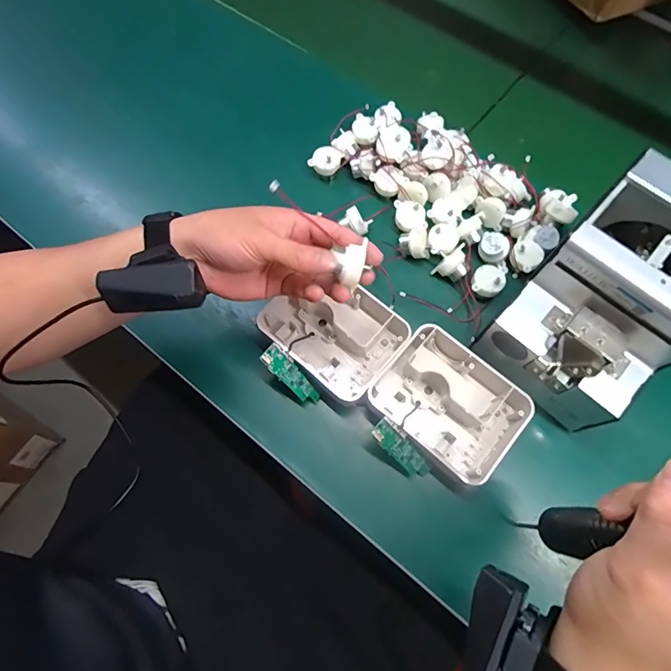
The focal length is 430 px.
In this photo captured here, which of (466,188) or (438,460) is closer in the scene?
(438,460)

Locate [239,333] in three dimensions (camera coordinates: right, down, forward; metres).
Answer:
(-0.104, -0.002, 0.462)

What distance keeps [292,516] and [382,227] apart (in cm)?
34.8

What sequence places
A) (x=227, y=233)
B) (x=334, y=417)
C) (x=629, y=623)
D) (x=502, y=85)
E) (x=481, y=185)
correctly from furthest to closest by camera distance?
(x=502, y=85) > (x=481, y=185) > (x=334, y=417) > (x=227, y=233) > (x=629, y=623)

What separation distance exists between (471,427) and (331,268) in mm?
219

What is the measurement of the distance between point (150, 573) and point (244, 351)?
0.250 meters

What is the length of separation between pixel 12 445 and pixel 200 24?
93.7 cm

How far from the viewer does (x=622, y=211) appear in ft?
1.193

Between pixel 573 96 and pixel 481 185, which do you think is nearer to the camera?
pixel 481 185

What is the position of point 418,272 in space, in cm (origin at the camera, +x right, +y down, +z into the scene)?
(9.3, -7.0, 47.7)

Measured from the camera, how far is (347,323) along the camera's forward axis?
442 millimetres

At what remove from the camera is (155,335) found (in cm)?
43.6

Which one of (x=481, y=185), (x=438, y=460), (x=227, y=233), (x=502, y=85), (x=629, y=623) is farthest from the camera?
(x=502, y=85)

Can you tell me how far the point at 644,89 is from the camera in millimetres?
694

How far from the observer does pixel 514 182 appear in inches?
18.74

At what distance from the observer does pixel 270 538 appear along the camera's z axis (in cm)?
48.0

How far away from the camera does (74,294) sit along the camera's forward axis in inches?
13.02

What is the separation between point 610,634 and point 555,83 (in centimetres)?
67.6

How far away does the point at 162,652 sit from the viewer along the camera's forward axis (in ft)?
1.235

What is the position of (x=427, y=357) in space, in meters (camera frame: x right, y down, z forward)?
(0.094, 0.022, 0.437)

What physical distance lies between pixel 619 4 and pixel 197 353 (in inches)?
29.67

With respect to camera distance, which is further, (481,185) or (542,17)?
(542,17)

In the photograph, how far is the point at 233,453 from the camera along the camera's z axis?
1.647 ft
